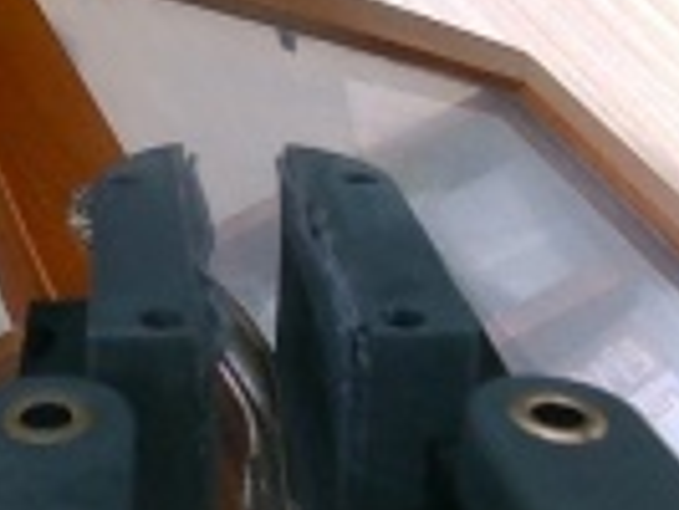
Question: What is the distance between pixel (421, 359) and pixel (492, 507), measured point to point in inches? Return JSON.
Answer: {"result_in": 0.5}

Question: How far is pixel (533, 344) from where the picture was taken in inches? Return JSON.
Answer: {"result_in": 9.9}

Question: What is the depth value of pixel (492, 507) in inches? Return JSON.
Answer: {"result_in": 2.7}

Question: What distance separates pixel (594, 63) from the camera in inches? Return JSON.
Answer: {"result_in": 15.3}

Question: distance from pixel (594, 130) to pixel (533, 344) in inches? Return JSON.
Answer: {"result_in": 3.8}

Question: Report the depth value at pixel (584, 272). Measure in inches. Return JSON.
Answer: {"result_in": 11.3}

Question: In this picture, how far from the camera is pixel (594, 130) in inches? Return JSON.
Answer: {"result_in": 12.8}

